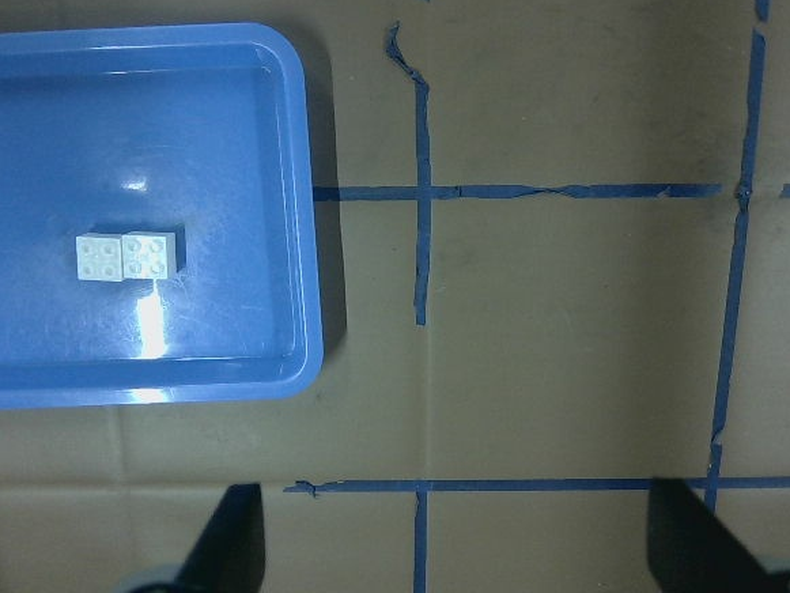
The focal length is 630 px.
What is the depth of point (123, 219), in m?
0.47
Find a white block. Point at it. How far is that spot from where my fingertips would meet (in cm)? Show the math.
Where the fingertips would meet: pixel (451, 494), depth: about 16.0 cm
White block: pixel (98, 252), depth: about 45.7 cm
Forward = object depth - fingertip depth = 45.7 - 16.0 = 29.7 cm
Right of the fingertips: about -23.3 cm
Down from the fingertips: about -6.8 cm
Distance = sqrt(forward^2 + right^2 + down^2) = sqrt(29.7^2 + (-23.3)^2 + (-6.8)^2) = 38.4 cm
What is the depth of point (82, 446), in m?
0.51
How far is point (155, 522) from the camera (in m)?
0.53
